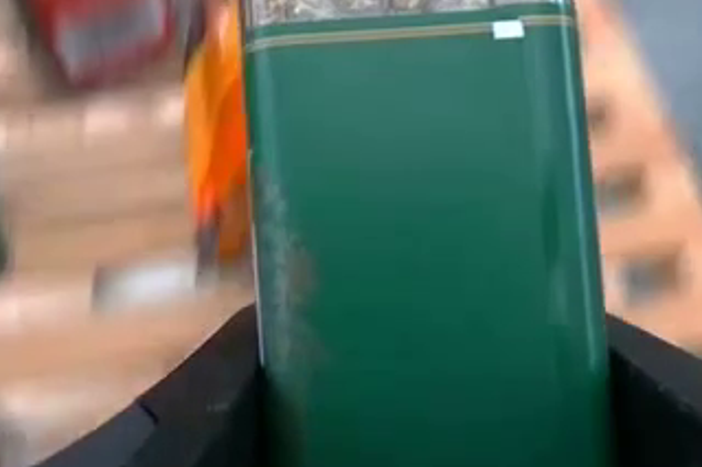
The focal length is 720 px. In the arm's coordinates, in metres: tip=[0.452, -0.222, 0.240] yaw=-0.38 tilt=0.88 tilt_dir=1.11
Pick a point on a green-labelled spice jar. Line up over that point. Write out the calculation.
Green-labelled spice jar: pixel (431, 251)
Spot straight below the gripper: (420, 348)
Gap right in the image ≈ -0.004 m
Gap up in the image ≈ 0.000 m
Image right, in the arm's axes = (cos(yaw), sin(yaw)) = (cos(-0.38), sin(-0.38)) = (0.929, -0.371)
Image up, in the arm's axes = (-sin(yaw), cos(yaw)) = (0.371, 0.929)
Move = gap right * image right + gap up * image up = -0.004 * (0.929, -0.371) + 0.000 * (0.371, 0.929) = (-0.004, 0.001) m
Goal = tip + move = (0.452, -0.222) + (-0.004, 0.001) = (0.448, -0.221) m
Distance to move = sqrt((-0.004)^2 + 0.001^2) = 0.004 m
Already lined up (within 0.02 m)? 0.004 < 0.02, so yes
